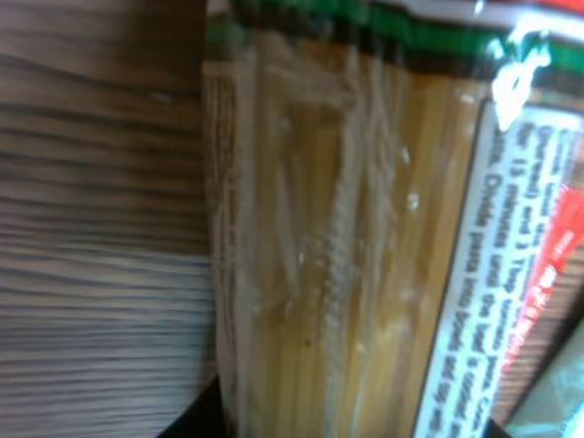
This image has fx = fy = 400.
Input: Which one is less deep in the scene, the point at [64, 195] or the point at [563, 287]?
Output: The point at [64, 195]
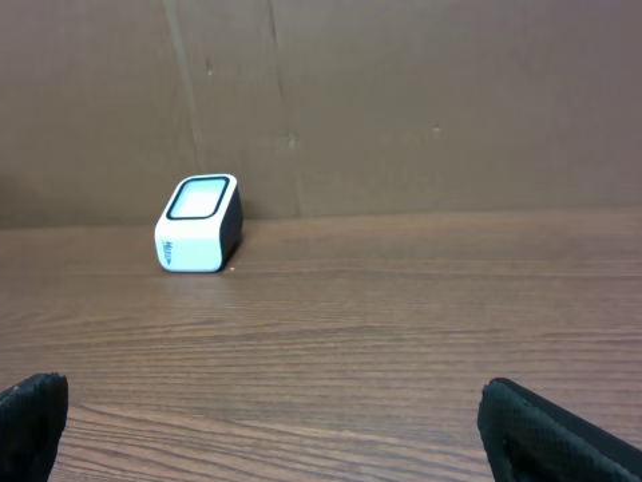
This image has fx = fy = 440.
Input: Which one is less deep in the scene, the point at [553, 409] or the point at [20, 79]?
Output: The point at [553, 409]
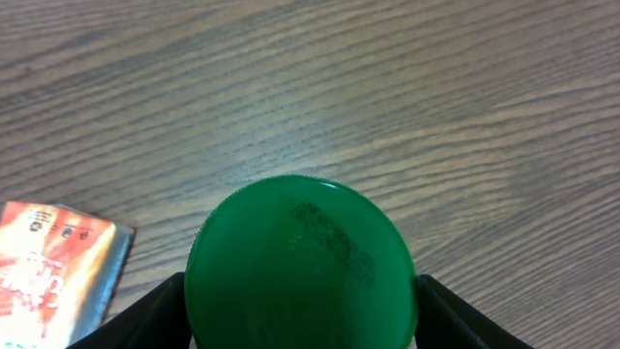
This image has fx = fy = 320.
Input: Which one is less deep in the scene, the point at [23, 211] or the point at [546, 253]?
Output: The point at [23, 211]
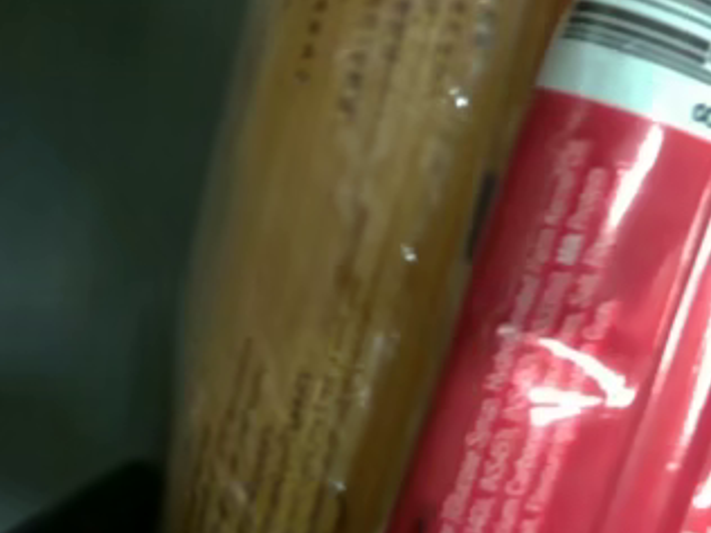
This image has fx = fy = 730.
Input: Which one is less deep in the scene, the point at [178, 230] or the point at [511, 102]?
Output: The point at [511, 102]
